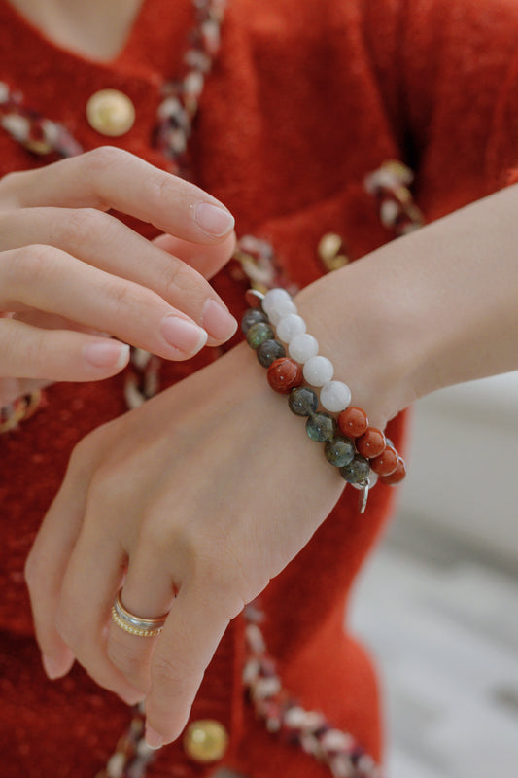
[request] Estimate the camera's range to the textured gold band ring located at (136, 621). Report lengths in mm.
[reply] 334 mm
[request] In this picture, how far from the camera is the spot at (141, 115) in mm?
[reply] 417 mm
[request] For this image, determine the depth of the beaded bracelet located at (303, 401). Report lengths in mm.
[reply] 325 mm
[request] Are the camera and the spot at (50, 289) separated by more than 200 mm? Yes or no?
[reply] Yes
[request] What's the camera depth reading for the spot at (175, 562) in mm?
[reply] 325 mm
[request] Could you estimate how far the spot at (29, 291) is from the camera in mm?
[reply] 321 mm
